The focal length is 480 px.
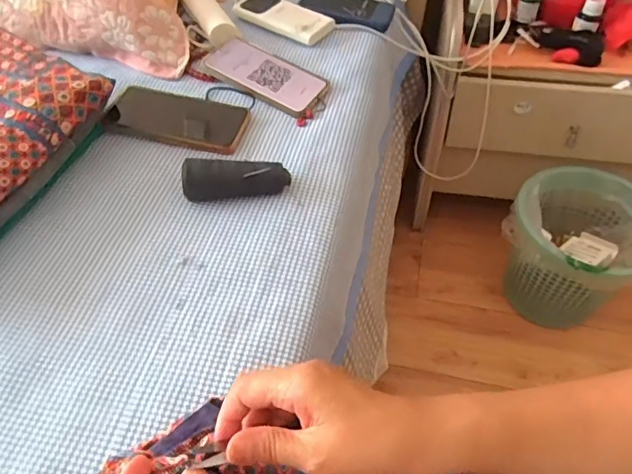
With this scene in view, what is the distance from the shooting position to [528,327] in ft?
3.183

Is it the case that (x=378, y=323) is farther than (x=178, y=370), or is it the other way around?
(x=378, y=323)

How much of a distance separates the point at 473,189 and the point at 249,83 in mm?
597

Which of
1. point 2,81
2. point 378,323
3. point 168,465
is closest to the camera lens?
point 168,465

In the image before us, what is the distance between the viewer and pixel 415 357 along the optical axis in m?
0.935

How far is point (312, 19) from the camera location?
0.712 m

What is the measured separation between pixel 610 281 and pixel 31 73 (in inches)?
33.99

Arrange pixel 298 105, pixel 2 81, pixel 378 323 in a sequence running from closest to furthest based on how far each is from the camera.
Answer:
pixel 2 81 < pixel 298 105 < pixel 378 323

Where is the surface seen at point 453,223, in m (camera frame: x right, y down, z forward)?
(0.316, -0.032, 1.111)

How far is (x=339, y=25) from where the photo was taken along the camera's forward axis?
2.393 ft

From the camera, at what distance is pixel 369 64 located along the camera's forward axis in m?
0.693

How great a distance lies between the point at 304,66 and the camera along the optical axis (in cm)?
68.2

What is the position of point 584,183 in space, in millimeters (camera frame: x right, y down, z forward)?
(507, -101, 916)

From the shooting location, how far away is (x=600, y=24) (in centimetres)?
86.2

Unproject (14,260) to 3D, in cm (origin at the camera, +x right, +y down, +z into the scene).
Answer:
(-29.5, 2.3, 47.4)

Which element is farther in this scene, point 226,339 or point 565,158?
point 565,158

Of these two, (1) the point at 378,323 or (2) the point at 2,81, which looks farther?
(1) the point at 378,323

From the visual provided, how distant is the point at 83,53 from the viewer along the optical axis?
2.218ft

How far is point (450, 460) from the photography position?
0.282 meters

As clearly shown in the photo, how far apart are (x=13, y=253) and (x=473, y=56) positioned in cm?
75.9

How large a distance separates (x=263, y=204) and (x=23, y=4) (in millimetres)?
458

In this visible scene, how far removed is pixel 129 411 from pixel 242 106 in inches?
15.23

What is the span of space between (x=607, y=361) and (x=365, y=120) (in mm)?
709
